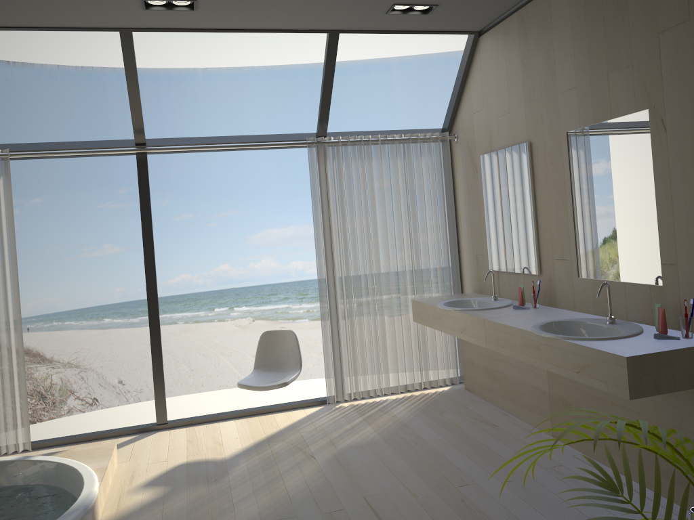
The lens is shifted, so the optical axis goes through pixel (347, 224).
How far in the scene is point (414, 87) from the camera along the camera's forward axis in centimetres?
1496

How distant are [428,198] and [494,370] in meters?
1.45

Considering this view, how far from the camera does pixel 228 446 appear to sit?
396cm

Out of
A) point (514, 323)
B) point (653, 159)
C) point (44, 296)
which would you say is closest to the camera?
point (653, 159)

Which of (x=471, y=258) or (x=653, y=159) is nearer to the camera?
(x=653, y=159)

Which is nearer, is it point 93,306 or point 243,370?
point 93,306

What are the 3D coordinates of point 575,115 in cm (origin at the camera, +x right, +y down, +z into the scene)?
(131, -63, 346)

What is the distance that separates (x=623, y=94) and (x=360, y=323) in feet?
8.38

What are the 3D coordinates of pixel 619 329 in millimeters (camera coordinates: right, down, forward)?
(1336, 518, 2945)

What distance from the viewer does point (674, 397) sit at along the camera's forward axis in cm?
272

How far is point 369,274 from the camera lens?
4785mm

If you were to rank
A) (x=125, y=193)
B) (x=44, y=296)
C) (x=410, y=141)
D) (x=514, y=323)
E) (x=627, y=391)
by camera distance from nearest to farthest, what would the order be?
(x=627, y=391), (x=514, y=323), (x=410, y=141), (x=44, y=296), (x=125, y=193)

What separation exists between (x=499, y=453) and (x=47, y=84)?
43.3ft

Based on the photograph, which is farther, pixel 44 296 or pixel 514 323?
pixel 44 296

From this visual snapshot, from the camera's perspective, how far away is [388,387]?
4764 millimetres

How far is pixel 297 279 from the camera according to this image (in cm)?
1489

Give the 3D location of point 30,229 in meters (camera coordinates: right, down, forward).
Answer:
(-6.88, 0.11, 13.05)

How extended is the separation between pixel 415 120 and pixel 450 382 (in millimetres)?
10820

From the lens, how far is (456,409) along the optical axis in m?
4.35

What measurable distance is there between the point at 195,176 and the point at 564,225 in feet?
39.5

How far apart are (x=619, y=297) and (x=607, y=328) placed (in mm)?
256

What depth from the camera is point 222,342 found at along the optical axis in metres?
14.6

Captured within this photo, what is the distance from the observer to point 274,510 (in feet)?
9.83
